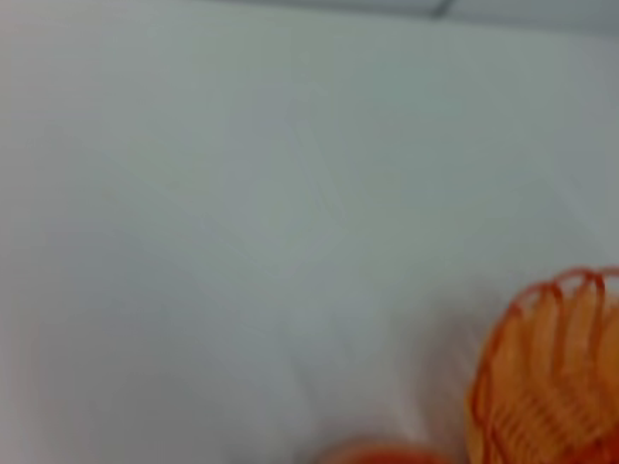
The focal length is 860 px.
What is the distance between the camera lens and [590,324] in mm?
383

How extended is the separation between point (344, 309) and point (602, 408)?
120 millimetres

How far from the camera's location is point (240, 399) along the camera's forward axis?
0.302 meters

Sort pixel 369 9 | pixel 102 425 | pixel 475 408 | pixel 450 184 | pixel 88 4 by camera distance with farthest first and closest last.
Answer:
pixel 369 9, pixel 450 184, pixel 88 4, pixel 475 408, pixel 102 425

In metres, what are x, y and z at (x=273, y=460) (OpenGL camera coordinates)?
(-0.012, -0.077, -0.293)

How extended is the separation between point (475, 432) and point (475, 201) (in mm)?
185

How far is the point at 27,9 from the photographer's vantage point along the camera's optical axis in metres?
0.378

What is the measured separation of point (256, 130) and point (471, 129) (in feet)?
0.549

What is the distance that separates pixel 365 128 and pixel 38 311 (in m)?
0.229

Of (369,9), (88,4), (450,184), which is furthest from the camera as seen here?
(369,9)

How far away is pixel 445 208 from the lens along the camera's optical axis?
0.450 meters

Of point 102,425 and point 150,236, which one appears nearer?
point 102,425

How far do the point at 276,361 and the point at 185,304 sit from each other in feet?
0.130

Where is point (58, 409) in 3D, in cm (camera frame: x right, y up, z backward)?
(-7.6, -5.4, -26.3)

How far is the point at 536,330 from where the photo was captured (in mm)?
360

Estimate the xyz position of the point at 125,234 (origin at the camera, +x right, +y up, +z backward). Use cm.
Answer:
(-6.9, -0.1, -32.1)

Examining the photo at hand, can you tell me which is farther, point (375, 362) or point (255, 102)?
point (255, 102)

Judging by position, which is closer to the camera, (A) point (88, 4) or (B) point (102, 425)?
(B) point (102, 425)

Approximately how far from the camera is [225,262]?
34.0cm

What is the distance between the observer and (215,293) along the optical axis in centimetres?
32.7

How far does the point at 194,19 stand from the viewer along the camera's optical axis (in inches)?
17.35

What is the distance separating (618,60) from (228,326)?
1.761 ft

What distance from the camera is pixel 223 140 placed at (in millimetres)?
390
